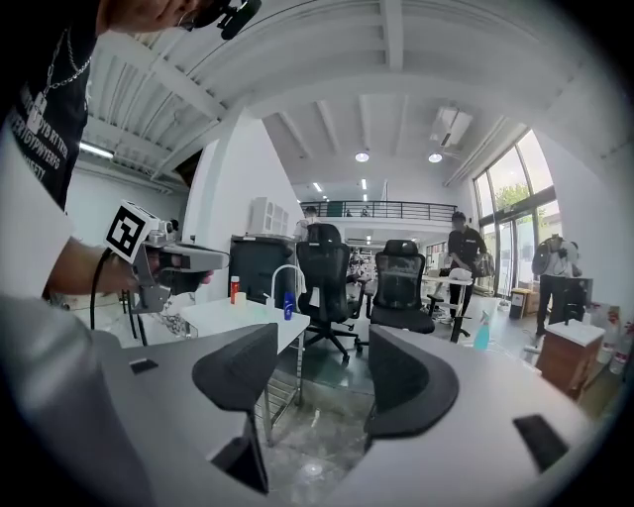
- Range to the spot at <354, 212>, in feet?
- Close to 21.3 feet.
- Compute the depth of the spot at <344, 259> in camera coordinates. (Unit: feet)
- Looks like 3.5 feet.
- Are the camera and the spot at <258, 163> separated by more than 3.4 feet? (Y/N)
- Y
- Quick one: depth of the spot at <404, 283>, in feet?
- The spot at <404, 283> sits about 4.5 feet away.
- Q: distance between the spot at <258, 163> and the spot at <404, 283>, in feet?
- It comes to 10.2 feet.
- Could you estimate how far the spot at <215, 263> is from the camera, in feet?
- About 0.7 feet.
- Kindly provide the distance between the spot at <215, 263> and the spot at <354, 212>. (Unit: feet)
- It's about 22.3 feet.
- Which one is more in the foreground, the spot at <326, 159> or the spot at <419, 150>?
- The spot at <419, 150>, it seems.
